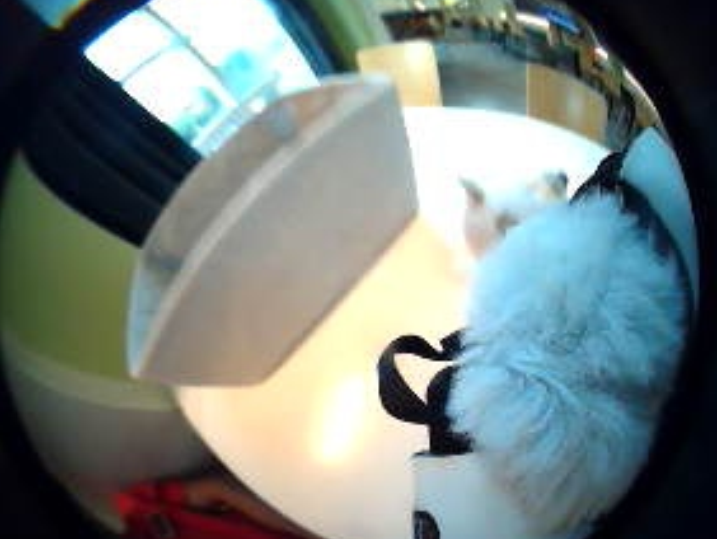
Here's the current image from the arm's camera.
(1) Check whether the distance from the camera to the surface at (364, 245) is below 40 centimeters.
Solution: yes
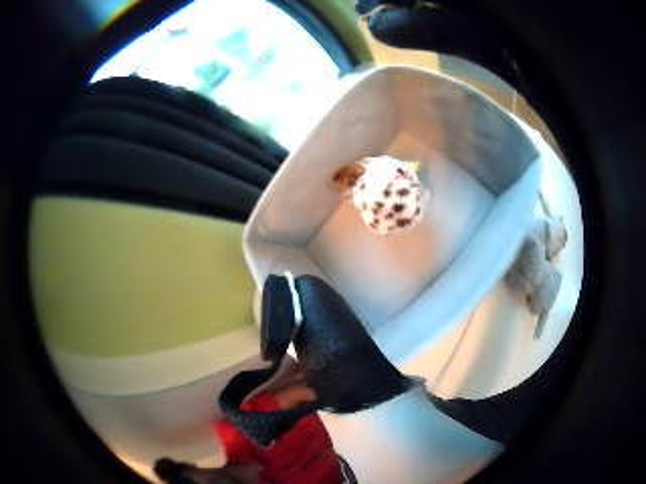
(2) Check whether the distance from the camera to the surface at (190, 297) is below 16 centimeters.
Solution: no
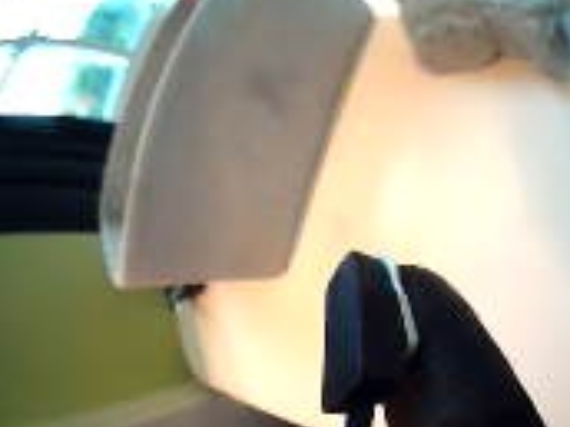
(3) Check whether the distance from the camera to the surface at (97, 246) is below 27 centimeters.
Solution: no
